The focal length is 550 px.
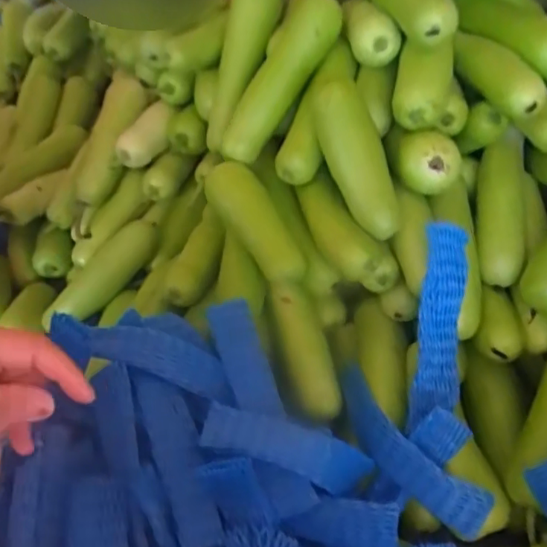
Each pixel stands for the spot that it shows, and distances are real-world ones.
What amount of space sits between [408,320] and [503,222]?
0.166 m

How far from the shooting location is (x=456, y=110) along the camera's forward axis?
0.687 metres

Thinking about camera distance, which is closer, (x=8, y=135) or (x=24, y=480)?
(x=24, y=480)

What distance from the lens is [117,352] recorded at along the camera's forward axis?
1.904 ft

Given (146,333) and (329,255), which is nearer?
(146,333)

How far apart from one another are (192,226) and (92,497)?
0.424m

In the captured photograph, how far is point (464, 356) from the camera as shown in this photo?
26.28 inches

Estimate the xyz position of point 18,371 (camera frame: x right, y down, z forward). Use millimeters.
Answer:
(-145, 56, 315)

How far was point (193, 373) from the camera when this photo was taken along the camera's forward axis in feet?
1.963

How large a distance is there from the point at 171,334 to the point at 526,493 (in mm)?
401

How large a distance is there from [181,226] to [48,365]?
0.527 m

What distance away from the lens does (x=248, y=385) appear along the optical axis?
0.623 meters

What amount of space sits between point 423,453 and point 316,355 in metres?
0.189

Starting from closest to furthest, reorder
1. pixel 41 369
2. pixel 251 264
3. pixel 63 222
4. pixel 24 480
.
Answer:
pixel 41 369 < pixel 24 480 < pixel 251 264 < pixel 63 222

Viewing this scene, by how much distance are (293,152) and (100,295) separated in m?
0.410

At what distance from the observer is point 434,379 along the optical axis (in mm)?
611

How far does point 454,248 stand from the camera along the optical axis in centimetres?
60.3

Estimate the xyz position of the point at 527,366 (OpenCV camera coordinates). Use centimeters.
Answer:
(29.3, 10.7, 64.0)

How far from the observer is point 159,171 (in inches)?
34.38

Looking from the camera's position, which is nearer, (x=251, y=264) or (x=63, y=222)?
(x=251, y=264)

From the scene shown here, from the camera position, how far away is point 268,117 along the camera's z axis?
71.6 cm

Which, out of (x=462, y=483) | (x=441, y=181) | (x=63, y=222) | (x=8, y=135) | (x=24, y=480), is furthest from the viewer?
(x=8, y=135)

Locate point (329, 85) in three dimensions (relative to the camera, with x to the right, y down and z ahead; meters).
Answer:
(0.065, -0.217, 0.643)
